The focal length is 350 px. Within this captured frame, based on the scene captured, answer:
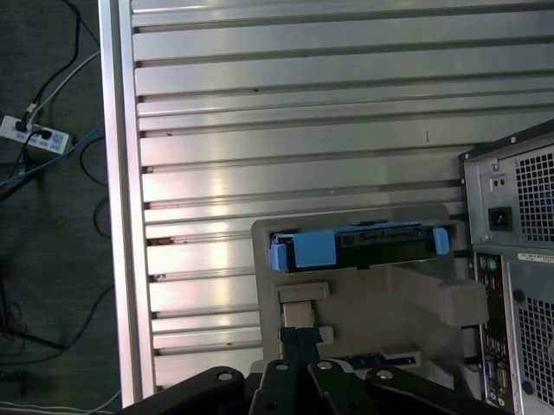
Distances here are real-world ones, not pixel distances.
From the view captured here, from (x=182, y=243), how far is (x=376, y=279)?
215 mm

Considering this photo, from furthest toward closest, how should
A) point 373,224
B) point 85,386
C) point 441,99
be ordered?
point 85,386 → point 441,99 → point 373,224

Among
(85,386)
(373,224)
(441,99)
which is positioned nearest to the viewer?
(373,224)

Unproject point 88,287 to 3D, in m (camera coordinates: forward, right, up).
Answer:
(1.188, -0.649, -0.266)

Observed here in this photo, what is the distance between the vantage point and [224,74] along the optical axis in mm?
386

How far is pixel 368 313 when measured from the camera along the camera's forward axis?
36.9 cm

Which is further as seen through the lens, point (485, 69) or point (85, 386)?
point (85, 386)

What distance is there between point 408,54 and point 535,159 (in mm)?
182

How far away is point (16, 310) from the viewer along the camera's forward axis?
117.6 centimetres

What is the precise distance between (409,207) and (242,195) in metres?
0.184

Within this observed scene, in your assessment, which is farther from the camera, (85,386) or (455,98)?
(85,386)

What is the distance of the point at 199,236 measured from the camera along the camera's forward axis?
1.241 ft

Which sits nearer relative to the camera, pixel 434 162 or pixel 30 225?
pixel 434 162

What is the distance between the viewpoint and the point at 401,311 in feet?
1.218

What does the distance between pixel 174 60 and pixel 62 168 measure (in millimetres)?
1039

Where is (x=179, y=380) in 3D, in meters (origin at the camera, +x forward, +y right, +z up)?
(0.369, -0.103, -0.183)

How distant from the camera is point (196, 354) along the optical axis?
37.2cm

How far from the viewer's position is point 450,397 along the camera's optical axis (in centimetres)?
9.8

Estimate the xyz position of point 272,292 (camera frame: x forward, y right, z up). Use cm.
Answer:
(36.6, -0.3, -8.6)

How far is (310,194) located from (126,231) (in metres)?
0.206

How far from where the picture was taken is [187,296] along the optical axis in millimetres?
374

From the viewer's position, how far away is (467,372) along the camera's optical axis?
368mm

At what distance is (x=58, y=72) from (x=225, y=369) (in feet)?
4.812
